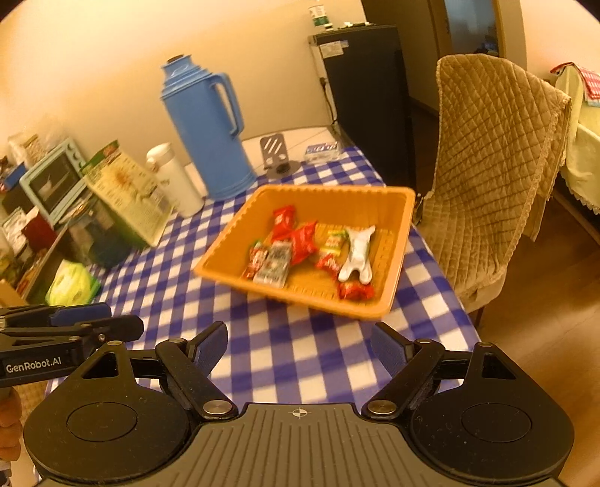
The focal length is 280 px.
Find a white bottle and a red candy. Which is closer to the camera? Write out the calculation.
White bottle: at (165, 166), depth ≈ 53.8 cm
Red candy: at (303, 237), depth ≈ 40.2 cm
Compare the depths: 40.2 < 53.8
Answer: red candy
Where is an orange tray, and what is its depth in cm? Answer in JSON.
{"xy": [338, 206], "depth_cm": 44.0}
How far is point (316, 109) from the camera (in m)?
1.182
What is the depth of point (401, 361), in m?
0.095
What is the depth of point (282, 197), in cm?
48.1
